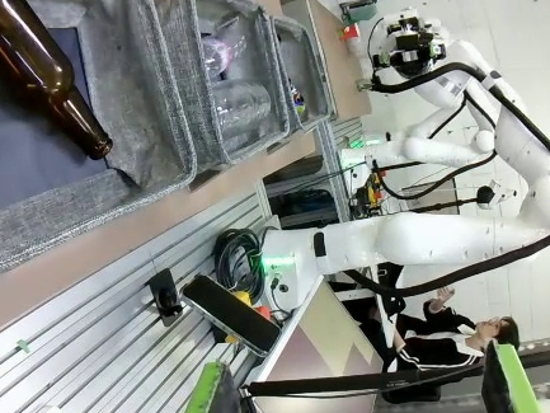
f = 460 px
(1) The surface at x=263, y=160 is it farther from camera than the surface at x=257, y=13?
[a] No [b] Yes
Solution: [b] Yes
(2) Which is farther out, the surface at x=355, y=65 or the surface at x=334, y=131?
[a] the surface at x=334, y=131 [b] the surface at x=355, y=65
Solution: [b] the surface at x=355, y=65
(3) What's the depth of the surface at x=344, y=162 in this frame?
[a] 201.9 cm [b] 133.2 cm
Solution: [a] 201.9 cm
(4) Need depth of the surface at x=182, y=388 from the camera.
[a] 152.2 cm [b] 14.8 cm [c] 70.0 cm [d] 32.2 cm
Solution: [c] 70.0 cm
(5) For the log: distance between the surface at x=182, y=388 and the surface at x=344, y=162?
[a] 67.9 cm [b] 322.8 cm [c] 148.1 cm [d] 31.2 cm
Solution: [c] 148.1 cm
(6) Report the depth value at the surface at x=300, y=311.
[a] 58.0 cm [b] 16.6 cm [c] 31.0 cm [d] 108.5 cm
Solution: [d] 108.5 cm
